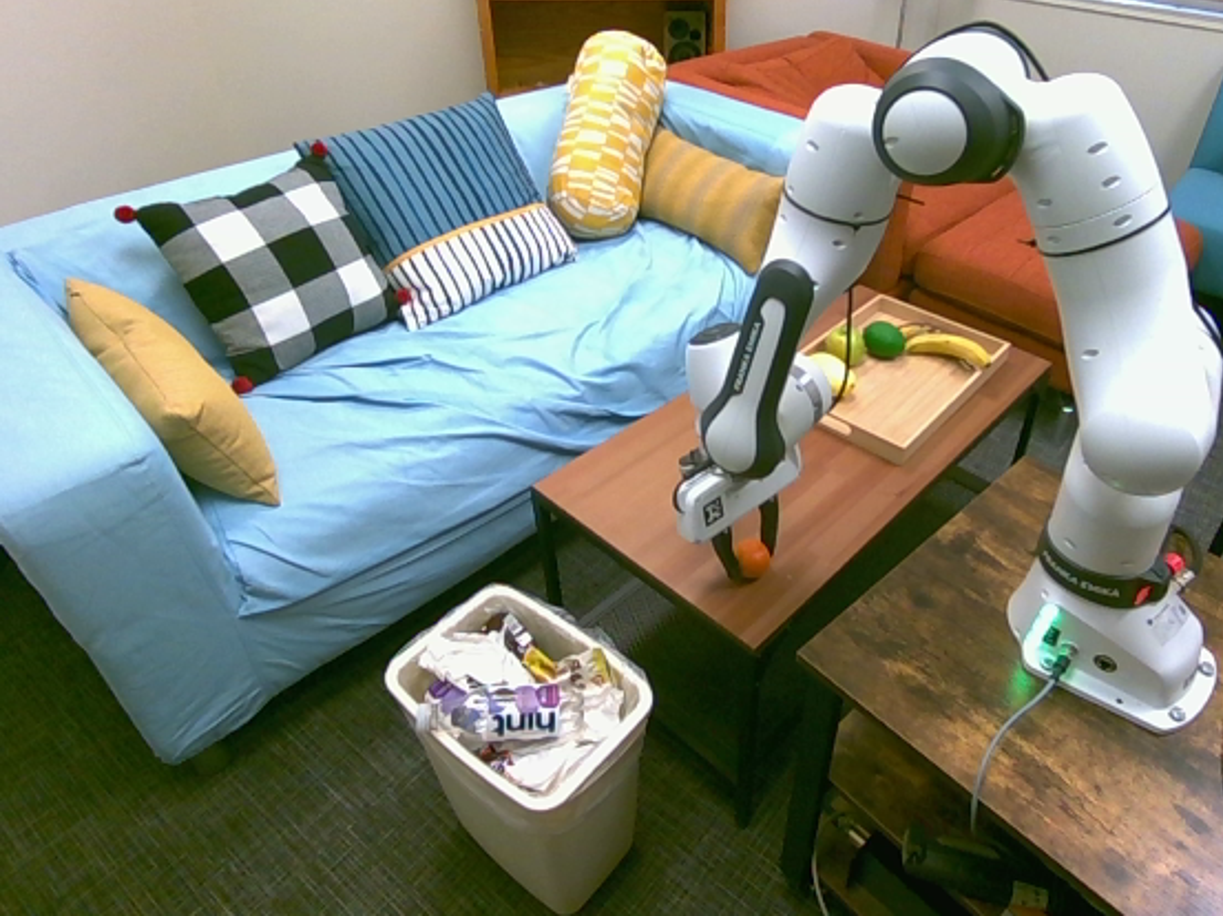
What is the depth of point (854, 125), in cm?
81.2
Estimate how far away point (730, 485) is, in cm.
111.3
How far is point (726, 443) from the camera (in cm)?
95.0
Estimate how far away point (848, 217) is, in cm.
85.3
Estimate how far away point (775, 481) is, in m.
1.164
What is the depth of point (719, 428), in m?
0.953
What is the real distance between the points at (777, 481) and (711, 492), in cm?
11.9
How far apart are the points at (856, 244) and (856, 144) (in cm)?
10.0
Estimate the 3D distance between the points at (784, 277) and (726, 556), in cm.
43.3
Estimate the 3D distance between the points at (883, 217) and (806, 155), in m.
0.099
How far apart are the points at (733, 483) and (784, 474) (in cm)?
9.3
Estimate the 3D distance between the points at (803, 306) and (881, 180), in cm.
14.1
